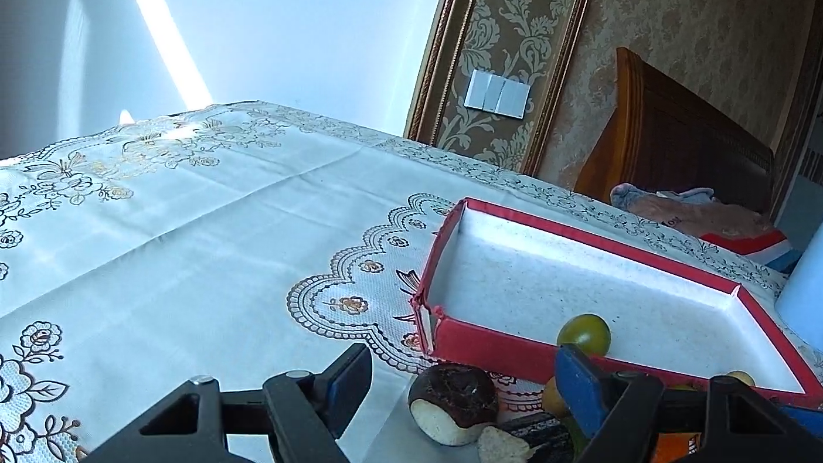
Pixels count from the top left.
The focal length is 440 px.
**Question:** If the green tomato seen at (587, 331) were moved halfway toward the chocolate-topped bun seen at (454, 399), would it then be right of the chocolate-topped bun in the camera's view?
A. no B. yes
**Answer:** B

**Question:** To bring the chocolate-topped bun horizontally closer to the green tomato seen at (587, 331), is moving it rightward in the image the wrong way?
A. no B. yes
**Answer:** A

